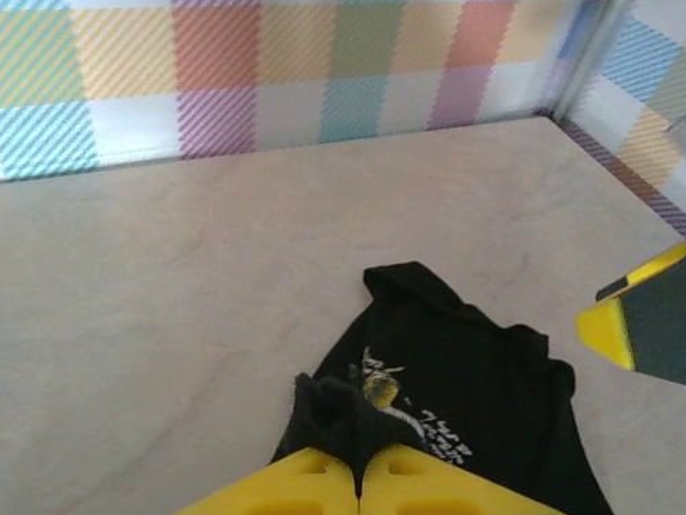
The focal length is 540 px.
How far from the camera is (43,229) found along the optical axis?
508 mm

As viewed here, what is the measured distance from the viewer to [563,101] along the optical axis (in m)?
0.850

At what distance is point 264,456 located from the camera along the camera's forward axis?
392 mm

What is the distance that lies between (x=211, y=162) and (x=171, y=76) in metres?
0.103

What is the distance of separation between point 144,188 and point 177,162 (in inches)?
2.24

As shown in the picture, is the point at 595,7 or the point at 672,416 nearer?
the point at 672,416

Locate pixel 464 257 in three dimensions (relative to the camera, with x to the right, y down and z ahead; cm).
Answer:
(13.0, 0.0, 57.8)

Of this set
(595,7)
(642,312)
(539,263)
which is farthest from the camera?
(595,7)

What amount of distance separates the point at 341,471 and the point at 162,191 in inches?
21.19

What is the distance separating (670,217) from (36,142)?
78.8 centimetres

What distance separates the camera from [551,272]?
586mm

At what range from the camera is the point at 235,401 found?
419 millimetres

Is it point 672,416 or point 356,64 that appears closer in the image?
point 672,416

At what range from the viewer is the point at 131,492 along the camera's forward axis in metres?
0.360

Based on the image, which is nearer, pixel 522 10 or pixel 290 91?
pixel 290 91

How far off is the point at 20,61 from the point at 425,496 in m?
0.546

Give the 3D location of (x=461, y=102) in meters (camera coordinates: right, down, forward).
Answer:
(0.170, -0.222, 0.776)

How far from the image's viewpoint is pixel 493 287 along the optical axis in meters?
0.554

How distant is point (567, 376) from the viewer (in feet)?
1.507

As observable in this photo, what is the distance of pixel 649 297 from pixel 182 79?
486 millimetres

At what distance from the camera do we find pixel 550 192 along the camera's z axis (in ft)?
2.285

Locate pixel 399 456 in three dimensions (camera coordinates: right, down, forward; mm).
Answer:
(9, 30, 82)

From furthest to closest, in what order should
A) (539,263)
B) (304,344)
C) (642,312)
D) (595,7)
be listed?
(595,7) > (539,263) > (304,344) > (642,312)
